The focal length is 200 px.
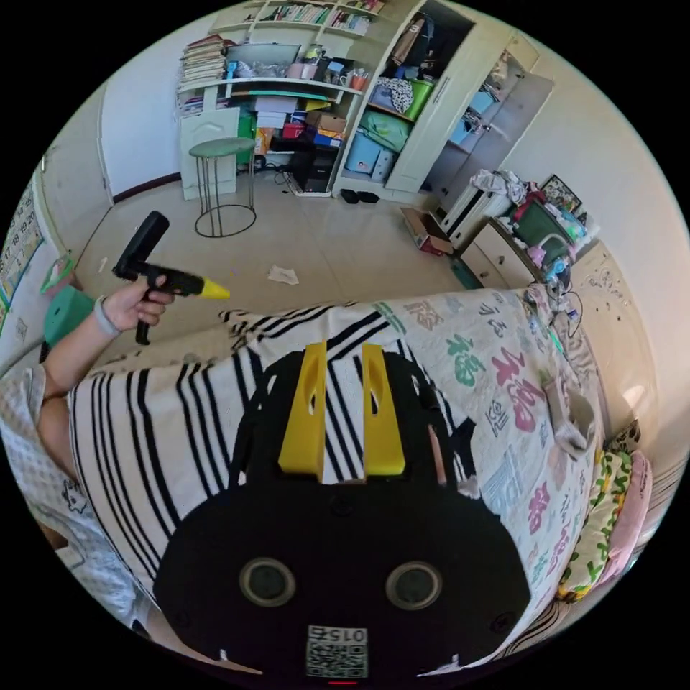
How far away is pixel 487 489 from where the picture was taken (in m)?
0.229

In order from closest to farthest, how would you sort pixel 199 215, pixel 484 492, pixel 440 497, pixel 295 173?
pixel 440 497 < pixel 484 492 < pixel 199 215 < pixel 295 173

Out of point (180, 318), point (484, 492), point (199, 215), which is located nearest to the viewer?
point (484, 492)

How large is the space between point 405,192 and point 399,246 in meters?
0.816

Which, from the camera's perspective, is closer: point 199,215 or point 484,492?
point 484,492

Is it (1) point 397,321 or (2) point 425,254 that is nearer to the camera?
(1) point 397,321

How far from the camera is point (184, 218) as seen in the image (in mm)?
826

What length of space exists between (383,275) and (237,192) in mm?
1179

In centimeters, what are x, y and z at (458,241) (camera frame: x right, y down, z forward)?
(83.4, -78.9, 121.7)

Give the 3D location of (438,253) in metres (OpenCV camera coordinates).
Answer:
(0.678, -0.685, 1.261)

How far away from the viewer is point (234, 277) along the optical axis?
29.61 inches

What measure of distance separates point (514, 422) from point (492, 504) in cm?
16.7

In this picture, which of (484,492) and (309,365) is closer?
(309,365)

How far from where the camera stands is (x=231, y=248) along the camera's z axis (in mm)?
813

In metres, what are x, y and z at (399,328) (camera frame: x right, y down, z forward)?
(0.087, -0.033, 0.305)

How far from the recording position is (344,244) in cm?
103.7

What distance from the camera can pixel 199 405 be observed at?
0.175 metres

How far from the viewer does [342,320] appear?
278 mm

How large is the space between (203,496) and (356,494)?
20.8 cm

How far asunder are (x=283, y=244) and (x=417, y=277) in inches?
29.94

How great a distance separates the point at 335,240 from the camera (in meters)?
1.033

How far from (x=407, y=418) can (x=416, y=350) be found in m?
0.244

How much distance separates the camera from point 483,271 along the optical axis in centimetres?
109.9
